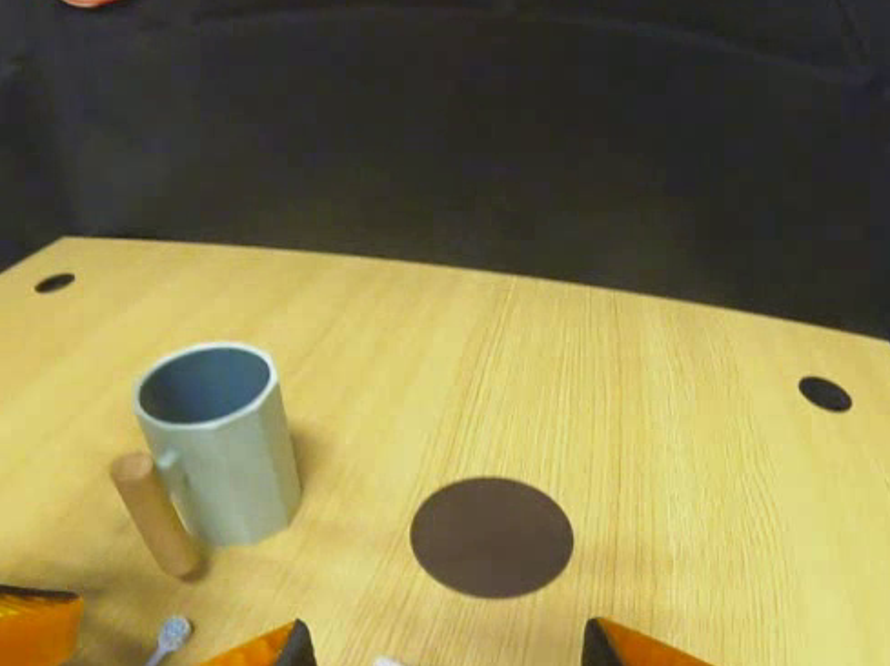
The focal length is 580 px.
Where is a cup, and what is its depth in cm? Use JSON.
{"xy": [186, 410], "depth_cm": 25.0}
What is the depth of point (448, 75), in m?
0.40
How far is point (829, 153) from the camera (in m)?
0.34
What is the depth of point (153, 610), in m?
0.22
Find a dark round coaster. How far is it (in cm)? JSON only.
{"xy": [494, 528], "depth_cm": 26.3}
